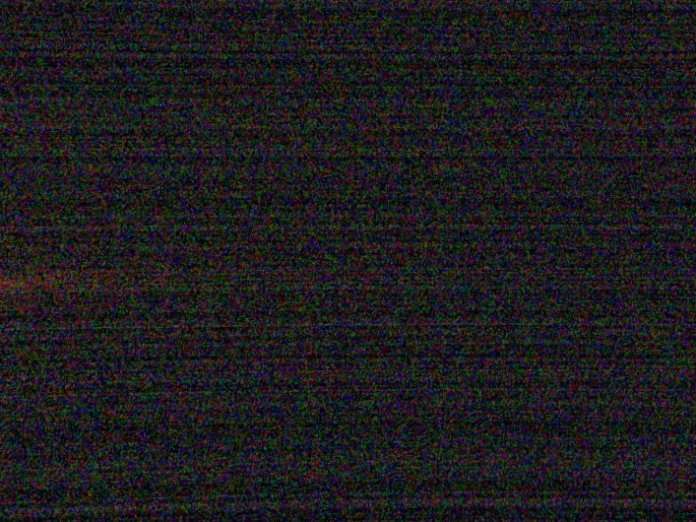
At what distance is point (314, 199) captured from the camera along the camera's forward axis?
20109 millimetres

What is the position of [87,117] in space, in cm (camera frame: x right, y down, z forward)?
(-797, -436, 3156)

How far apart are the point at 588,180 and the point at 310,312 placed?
7.39 meters

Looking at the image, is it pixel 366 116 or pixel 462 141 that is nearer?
pixel 462 141

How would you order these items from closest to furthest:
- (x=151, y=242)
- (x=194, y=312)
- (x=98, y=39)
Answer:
(x=194, y=312), (x=151, y=242), (x=98, y=39)

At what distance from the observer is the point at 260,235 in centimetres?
1817

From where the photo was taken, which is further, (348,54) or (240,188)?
(348,54)

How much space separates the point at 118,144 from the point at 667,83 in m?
15.9

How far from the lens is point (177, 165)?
23.8 meters

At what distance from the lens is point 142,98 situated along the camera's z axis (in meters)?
35.7

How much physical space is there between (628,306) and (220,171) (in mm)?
13509

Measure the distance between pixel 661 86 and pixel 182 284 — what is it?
1000cm

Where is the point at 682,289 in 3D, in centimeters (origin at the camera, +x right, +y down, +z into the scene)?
(416, 36, 1164)

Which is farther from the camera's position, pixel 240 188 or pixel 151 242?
pixel 240 188

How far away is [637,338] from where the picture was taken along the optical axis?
28.4 feet

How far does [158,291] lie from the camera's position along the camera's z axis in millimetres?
12962

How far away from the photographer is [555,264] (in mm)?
13446

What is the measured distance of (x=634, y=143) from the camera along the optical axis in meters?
16.9

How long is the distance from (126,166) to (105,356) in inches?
696

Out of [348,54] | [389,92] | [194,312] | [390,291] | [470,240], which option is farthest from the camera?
[348,54]

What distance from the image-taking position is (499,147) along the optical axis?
61.4 feet

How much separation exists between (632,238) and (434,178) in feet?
17.9

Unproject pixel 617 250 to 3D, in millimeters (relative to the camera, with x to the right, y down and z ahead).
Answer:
(3691, -108, 12935)
